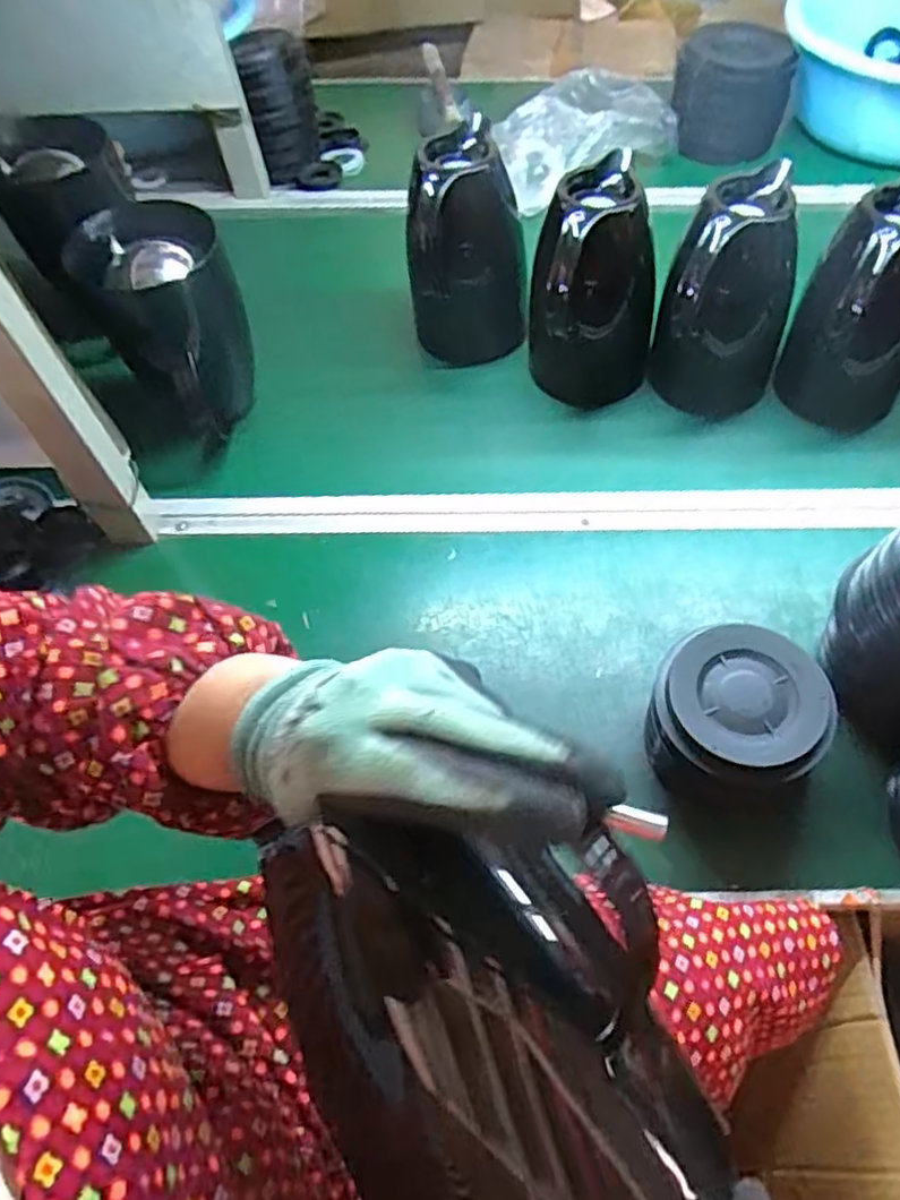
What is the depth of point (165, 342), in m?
0.64
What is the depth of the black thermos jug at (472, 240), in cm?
79.2
